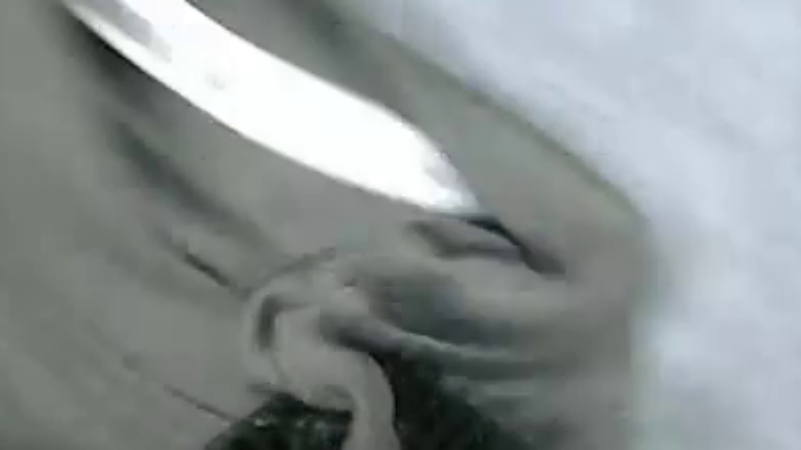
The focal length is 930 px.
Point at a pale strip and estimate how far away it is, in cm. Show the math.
Location: (253, 82)
Opposite edges: (225, 125), (272, 53)
Apparent size = √((272 − 225)² + (125 − 53)²) = 86 px
True size ≈ 1.1 cm
Depth = focal length × true size / apparent size = 930 × 1.1 / 86 = 11.9 cm
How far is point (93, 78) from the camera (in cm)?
12.2
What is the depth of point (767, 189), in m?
0.132
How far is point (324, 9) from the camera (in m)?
0.120
